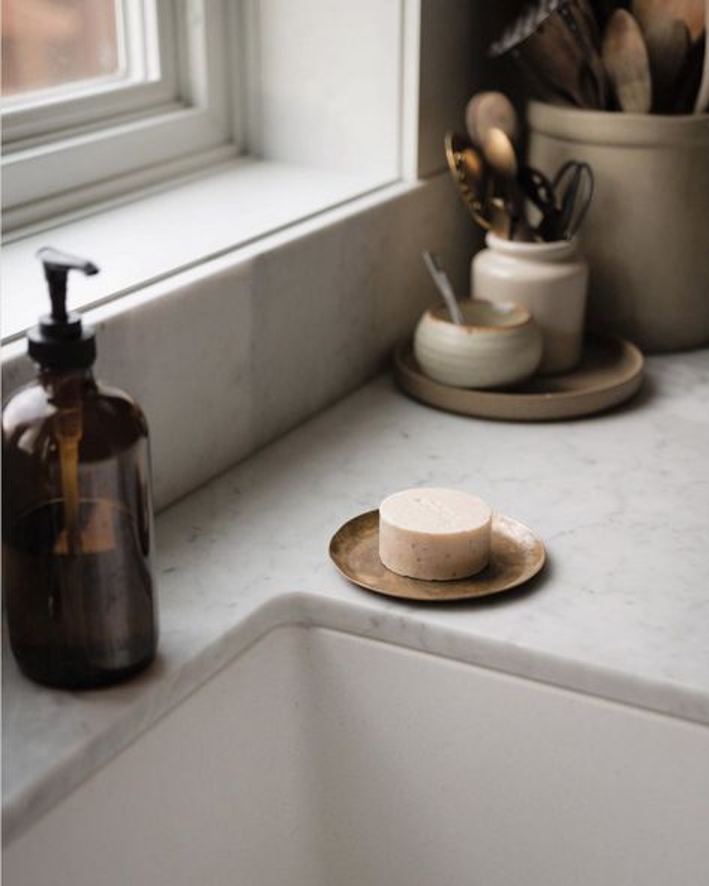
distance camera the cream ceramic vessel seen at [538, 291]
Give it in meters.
1.58
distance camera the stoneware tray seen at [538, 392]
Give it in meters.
1.57
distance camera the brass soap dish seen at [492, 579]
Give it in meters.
1.33
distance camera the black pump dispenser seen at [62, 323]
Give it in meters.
1.15
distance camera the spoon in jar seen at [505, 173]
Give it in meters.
1.60
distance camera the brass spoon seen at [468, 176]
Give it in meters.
1.61
